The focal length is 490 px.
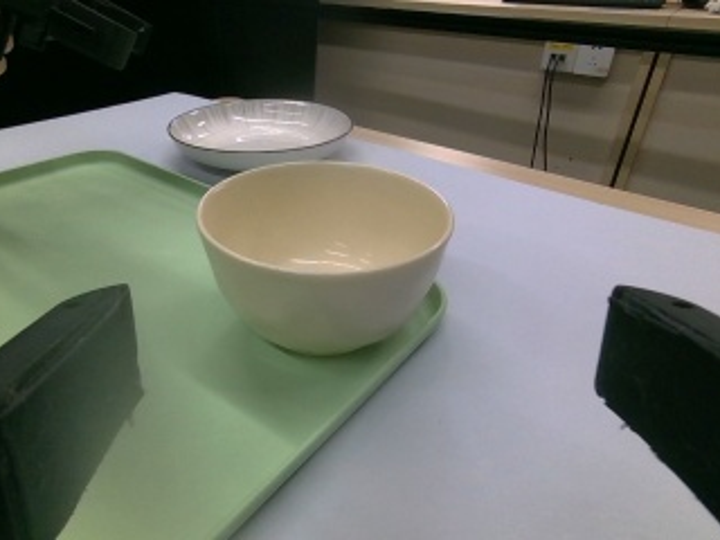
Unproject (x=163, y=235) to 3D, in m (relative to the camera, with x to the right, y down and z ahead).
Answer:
(-0.136, -0.024, 0.328)

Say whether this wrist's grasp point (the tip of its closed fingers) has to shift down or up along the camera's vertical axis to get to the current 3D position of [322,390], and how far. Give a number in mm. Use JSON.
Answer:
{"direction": "down", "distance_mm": 48}

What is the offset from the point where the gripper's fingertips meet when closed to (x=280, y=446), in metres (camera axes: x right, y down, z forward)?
(-0.032, 0.064, 0.080)

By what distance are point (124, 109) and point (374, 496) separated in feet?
1.924

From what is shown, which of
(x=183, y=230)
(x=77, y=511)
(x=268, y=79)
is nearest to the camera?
(x=77, y=511)

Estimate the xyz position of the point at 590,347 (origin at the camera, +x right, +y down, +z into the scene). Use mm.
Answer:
(116, 39, 257)

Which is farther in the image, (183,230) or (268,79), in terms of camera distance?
(268,79)

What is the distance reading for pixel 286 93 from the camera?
3.972 ft

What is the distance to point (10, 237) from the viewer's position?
12.41 inches

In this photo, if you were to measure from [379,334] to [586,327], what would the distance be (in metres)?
0.121

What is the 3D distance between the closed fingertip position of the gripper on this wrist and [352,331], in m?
0.103

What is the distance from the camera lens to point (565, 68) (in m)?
1.357

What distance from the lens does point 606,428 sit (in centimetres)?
21.3

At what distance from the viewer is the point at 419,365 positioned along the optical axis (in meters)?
0.239

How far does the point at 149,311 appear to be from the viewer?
258 millimetres

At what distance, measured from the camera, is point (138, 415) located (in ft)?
0.655

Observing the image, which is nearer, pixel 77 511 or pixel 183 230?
pixel 77 511

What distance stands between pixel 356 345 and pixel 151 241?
176mm

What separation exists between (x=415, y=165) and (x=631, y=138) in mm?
1131

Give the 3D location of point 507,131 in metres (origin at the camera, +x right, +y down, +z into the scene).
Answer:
(0.440, -0.417, 1.508)

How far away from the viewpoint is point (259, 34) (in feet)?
3.484

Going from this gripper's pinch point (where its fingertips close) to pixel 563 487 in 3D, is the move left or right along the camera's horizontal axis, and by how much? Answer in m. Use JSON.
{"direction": "right", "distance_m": 0.075}

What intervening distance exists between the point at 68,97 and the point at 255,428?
0.804 meters

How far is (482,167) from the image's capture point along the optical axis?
532 millimetres

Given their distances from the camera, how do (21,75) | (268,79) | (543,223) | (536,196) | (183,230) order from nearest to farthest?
(183,230) → (543,223) → (536,196) → (21,75) → (268,79)

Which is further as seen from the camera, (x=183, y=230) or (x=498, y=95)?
(x=498, y=95)

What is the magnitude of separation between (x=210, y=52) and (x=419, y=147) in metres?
0.609
